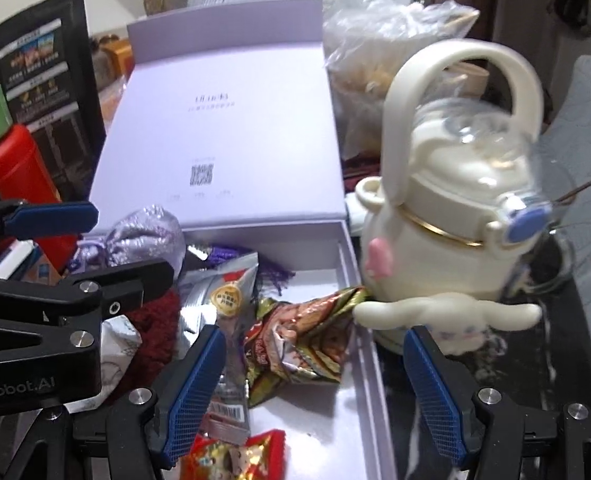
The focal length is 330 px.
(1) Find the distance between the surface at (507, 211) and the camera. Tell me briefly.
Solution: From where the picture was taken, the surface at (507, 211) is about 11.4 centimeters away.
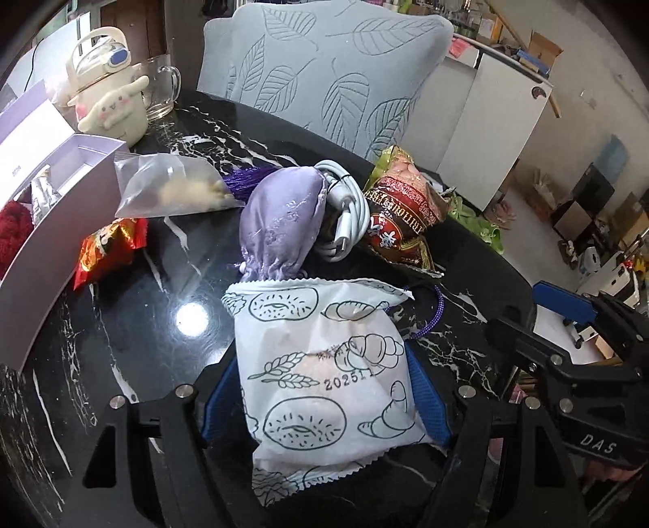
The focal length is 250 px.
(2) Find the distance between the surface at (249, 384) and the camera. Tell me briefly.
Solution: From where the picture was taken, the surface at (249, 384) is about 7.9 centimeters away.
